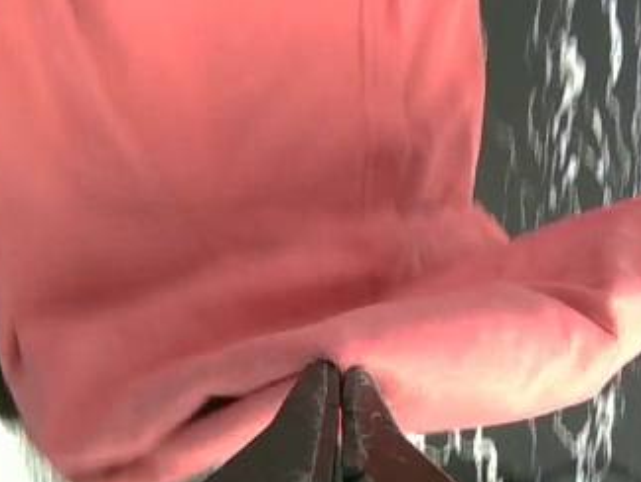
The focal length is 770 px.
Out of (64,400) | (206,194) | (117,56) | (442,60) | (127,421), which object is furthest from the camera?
(442,60)

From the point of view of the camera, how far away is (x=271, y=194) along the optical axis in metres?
0.338

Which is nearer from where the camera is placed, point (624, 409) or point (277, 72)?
point (277, 72)

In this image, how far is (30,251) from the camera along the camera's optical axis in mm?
274

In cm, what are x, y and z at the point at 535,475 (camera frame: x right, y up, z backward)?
(14.8, -16.1, -51.5)

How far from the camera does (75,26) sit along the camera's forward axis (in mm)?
280

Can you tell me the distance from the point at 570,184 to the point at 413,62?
0.171m

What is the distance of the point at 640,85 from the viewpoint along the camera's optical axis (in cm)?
53.7

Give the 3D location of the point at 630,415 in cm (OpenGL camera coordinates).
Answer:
(24.4, -13.8, -58.9)

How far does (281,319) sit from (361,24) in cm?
14.3

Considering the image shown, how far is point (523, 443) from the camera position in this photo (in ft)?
1.643

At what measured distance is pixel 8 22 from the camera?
0.870 feet

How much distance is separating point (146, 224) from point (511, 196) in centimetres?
24.0

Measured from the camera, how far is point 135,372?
0.280m

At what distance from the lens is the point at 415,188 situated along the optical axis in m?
0.383

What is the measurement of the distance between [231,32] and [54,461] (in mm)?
180

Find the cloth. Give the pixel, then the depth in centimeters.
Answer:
(213,99), 31.8 centimeters

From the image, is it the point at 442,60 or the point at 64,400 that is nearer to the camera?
the point at 64,400
